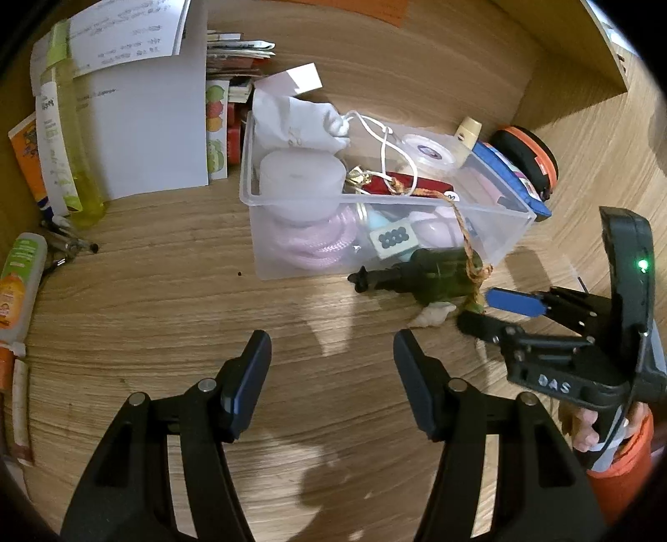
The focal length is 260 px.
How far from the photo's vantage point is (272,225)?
0.450 ft

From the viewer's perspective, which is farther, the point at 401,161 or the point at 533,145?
the point at 533,145

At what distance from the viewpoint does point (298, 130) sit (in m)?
0.170

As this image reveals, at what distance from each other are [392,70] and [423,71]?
0.181 ft

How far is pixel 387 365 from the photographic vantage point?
15.4 centimetres

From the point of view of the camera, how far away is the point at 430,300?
177 millimetres

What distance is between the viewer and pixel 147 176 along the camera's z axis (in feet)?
0.659

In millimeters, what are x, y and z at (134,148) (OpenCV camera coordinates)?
(-192, -118, 172)

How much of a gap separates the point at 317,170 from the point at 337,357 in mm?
129

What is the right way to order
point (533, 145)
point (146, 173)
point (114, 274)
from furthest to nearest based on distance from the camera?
point (533, 145)
point (146, 173)
point (114, 274)

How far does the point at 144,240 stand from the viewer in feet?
0.580

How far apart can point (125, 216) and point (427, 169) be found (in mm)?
302

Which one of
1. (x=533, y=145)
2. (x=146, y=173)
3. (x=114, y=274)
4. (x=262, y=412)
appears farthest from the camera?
(x=533, y=145)

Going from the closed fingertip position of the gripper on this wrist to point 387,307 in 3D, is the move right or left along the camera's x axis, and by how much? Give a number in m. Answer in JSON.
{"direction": "right", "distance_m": 0.042}

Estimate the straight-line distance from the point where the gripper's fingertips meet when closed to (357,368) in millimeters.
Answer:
36

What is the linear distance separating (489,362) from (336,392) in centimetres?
12.6

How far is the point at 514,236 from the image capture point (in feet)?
0.683

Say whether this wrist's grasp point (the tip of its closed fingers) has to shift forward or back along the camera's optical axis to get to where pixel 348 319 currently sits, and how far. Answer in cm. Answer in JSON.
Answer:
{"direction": "forward", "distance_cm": 4.0}

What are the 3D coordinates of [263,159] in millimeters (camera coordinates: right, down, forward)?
(-50, -81, 172)

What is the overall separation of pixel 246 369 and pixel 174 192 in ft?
0.740

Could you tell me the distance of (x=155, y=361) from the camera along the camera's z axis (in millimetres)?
122

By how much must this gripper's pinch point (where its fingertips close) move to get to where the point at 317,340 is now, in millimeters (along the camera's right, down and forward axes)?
(-8, 10, 26)

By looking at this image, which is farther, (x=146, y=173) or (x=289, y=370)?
(x=146, y=173)

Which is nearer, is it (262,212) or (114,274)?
(262,212)

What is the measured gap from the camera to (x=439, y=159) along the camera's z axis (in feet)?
0.751

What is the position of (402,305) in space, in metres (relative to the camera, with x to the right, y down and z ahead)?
(0.054, 0.027, 0.188)

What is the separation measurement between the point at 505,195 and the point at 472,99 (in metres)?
0.273
